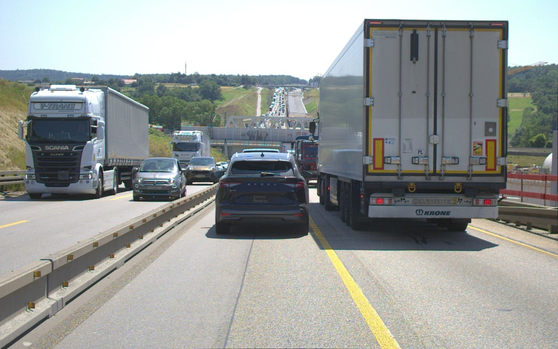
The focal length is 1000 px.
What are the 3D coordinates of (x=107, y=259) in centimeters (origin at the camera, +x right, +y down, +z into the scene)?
(-201, 104, 1180)

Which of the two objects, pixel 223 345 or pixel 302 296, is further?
pixel 302 296

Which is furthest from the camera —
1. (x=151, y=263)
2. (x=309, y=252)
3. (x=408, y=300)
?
(x=309, y=252)

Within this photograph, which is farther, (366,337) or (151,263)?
(151,263)

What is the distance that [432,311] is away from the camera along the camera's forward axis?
9.95m

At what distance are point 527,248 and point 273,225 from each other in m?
4.66

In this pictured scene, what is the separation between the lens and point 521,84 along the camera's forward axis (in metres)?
17.5

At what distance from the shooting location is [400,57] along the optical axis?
57.1ft

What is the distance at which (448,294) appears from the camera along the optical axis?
36.6ft

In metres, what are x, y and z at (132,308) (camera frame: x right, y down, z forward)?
(-1.44, 1.35, 9.85)

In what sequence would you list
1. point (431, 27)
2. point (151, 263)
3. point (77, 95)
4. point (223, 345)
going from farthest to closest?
point (77, 95) > point (431, 27) > point (151, 263) > point (223, 345)

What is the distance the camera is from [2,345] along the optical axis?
7.30m

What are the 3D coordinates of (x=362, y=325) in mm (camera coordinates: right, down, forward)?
(765, 1377, 8916)

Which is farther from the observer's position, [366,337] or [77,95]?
[77,95]

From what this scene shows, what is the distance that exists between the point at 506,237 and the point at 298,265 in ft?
21.9

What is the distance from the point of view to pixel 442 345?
26.4 ft

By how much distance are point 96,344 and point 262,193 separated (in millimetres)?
10349

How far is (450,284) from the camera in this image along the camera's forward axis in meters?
12.1

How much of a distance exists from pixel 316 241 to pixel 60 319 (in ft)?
30.2

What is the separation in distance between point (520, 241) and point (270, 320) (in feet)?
33.0

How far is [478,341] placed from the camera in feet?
27.1

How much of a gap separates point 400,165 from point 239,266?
4912 mm

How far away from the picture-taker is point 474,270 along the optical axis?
13321 millimetres
